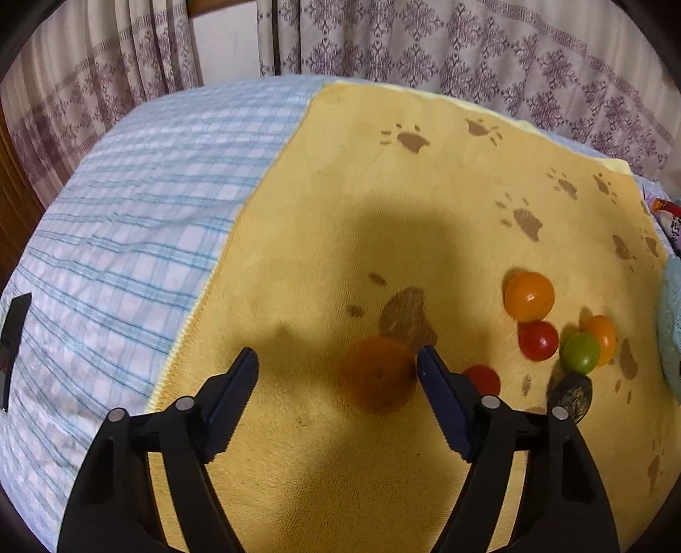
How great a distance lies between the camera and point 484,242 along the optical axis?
18.4cm

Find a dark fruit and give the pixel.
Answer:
[570,396]

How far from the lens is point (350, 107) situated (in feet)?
0.96

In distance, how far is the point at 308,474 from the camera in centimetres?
10.7

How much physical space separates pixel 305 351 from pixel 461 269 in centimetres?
11.9

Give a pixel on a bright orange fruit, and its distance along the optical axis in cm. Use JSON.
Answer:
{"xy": [529, 297], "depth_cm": 13.7}

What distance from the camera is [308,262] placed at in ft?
0.55

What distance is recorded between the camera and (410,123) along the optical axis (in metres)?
0.28

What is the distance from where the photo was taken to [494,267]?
0.17 m

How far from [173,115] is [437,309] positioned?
492 millimetres

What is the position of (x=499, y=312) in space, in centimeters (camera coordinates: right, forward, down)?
(11.1, 15.4, 2.1)

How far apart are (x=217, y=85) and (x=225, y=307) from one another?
1.730ft

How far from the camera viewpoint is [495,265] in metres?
0.17

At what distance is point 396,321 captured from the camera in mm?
150

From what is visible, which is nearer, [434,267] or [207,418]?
[207,418]

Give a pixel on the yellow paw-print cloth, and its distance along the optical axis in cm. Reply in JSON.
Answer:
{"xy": [383, 192], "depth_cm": 20.8}

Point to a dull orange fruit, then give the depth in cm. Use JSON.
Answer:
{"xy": [378, 374], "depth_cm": 11.2}

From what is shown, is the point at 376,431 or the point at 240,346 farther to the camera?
the point at 240,346

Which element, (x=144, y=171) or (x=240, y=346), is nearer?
(x=240, y=346)

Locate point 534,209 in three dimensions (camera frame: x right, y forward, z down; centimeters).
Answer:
(20.8, 21.2, -7.6)

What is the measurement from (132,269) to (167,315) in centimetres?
6.1

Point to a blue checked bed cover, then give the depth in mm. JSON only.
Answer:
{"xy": [128, 213], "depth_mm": 206}
